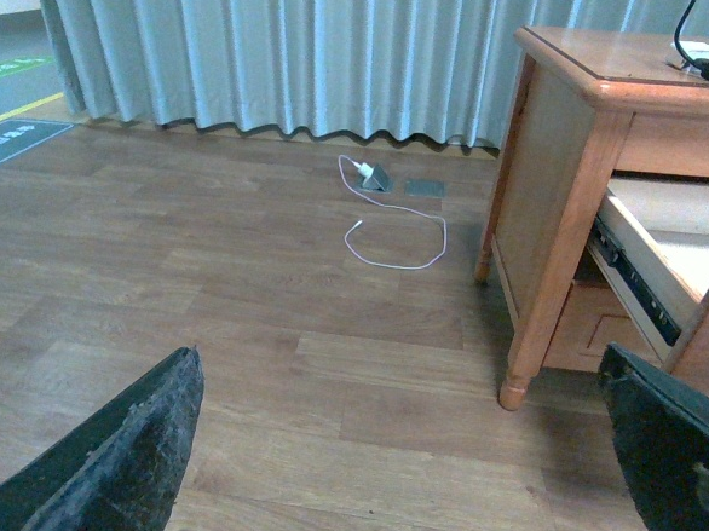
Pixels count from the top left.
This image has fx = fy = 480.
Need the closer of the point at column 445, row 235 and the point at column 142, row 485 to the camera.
the point at column 142, row 485
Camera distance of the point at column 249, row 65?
~1.69 m
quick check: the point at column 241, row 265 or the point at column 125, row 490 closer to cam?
the point at column 125, row 490
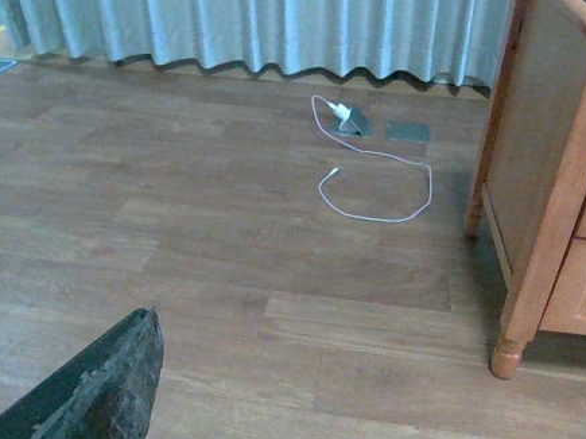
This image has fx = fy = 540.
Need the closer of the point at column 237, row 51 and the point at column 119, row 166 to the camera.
the point at column 119, row 166
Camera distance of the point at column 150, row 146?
~1.37 m
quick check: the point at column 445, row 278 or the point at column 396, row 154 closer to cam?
the point at column 445, row 278
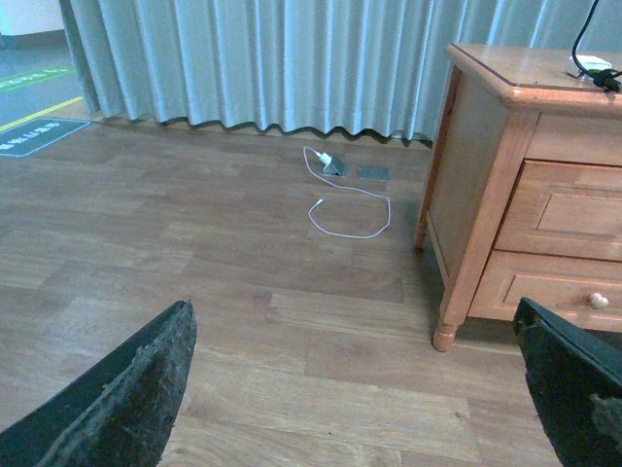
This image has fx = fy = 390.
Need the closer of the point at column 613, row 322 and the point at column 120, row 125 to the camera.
the point at column 613, row 322
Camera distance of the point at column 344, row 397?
~0.68 m
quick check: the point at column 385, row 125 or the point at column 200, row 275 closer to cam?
the point at column 200, row 275
